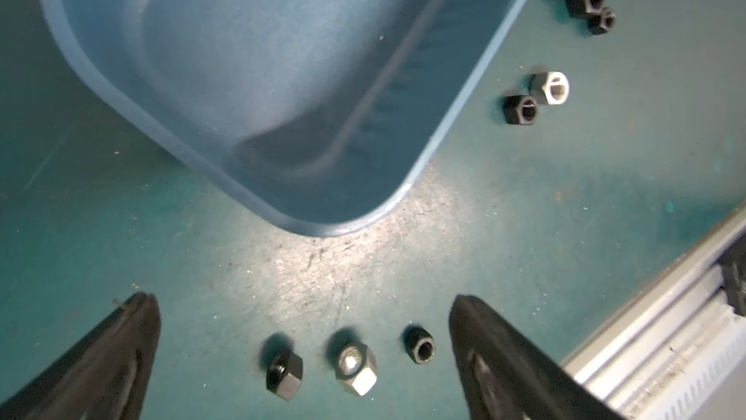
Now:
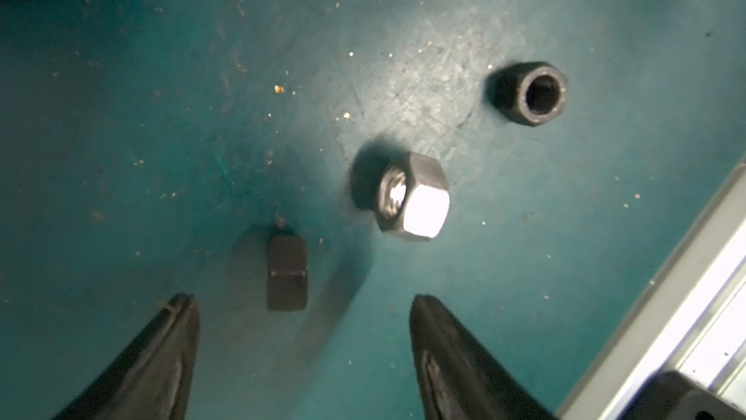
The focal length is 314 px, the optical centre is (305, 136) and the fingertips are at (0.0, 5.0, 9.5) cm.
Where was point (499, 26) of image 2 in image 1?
[428, 294]
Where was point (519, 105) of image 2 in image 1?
[414, 350]
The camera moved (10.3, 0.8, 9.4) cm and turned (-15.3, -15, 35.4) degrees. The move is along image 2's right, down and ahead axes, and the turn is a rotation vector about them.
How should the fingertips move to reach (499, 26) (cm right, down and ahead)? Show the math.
Same point in image 1: (428, 294)
Lens distortion: small, but non-square pixels can throw off triangulation
Depth by eye ≈ 10.5 cm
Right of the camera ≈ 6.5 cm
Down from the camera ≈ -3.4 cm
Offset = (right, down, depth) − fingertips = (6.5, -3.4, 10.5) − (0.0, 5.0, 9.5) = (6.5, -8.4, 1.0) cm
Between the fingers? no
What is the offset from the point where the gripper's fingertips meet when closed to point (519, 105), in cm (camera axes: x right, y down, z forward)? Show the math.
Same point in image 1: (414, 350)
Lens distortion: small, but non-square pixels can throw off triangulation
Depth by eye ≈ 10.1 cm
Right of the camera = (x − centre x) × depth / focal length = (519 − 305) × 10.1 / 314 = 6.9 cm
Down from the camera = (y − centre y) × depth / focal length = (105 − 136) × 10.1 / 314 = -1.0 cm
Offset = (right, down, depth) − fingertips = (6.9, -1.0, 10.1) − (0.0, 5.0, 9.5) = (6.9, -6.0, 0.6) cm
Between the fingers? no
